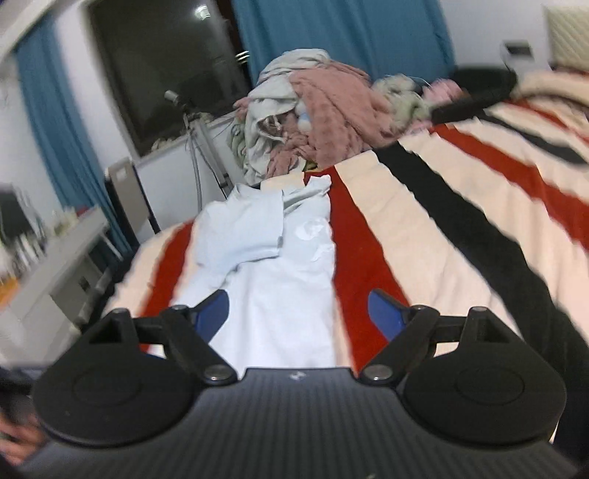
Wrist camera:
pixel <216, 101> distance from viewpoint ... 1731 mm
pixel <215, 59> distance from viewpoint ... 1605 mm
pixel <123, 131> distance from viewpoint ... 1636 mm
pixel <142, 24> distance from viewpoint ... 1349 mm
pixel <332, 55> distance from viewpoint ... 1532 mm
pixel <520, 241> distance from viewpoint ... 314 mm
